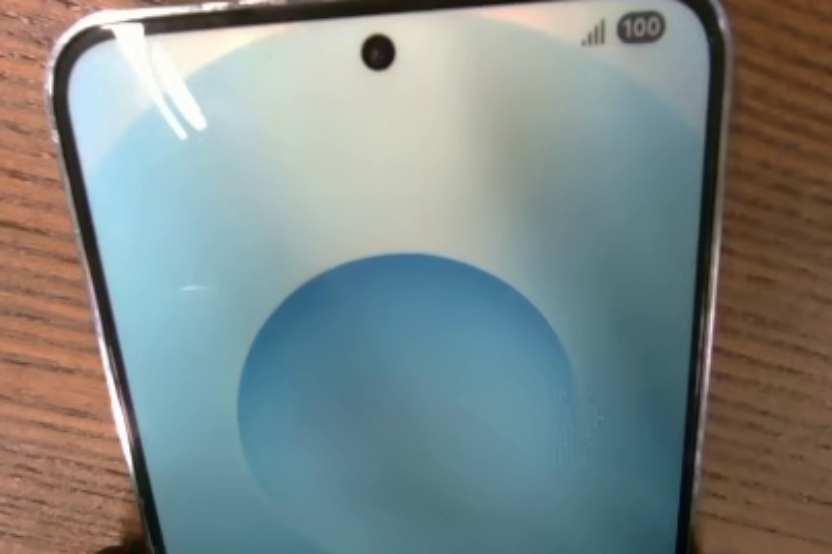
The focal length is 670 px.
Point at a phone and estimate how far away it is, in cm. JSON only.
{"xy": [396, 176], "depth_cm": 7.3}
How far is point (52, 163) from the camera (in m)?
0.08
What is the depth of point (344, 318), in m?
0.08
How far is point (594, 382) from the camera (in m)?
0.08
